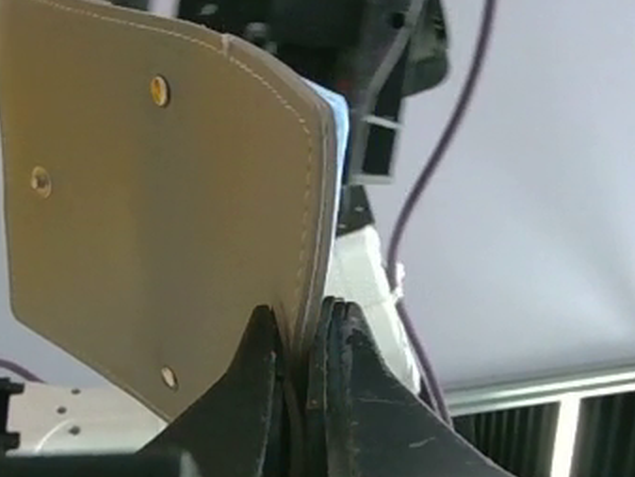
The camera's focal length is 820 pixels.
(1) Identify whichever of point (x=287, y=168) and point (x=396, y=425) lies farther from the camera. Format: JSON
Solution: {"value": "point (x=287, y=168)"}
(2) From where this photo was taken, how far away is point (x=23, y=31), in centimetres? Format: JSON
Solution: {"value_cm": 16.0}
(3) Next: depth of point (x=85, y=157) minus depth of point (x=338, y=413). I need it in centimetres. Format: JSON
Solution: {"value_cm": 6.5}
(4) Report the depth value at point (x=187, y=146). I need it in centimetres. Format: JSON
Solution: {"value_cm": 14.2}
